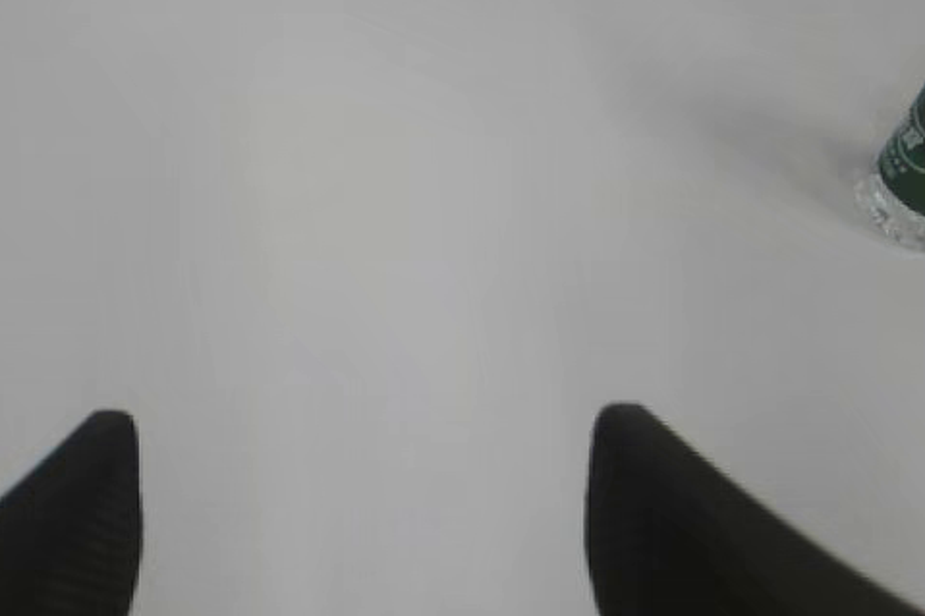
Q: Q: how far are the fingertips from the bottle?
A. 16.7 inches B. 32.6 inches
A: A
